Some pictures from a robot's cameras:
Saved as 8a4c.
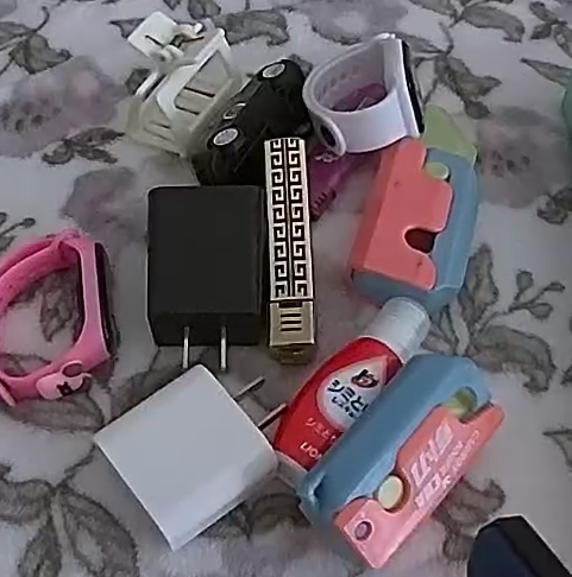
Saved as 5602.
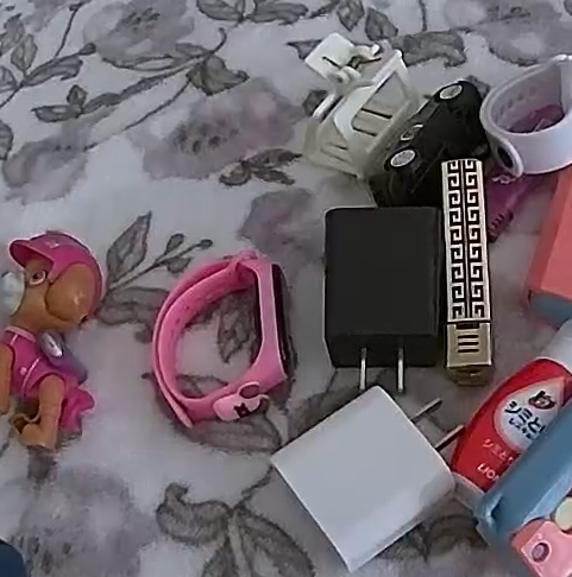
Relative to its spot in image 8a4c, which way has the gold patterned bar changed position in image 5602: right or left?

right

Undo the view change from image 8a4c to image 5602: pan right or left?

right

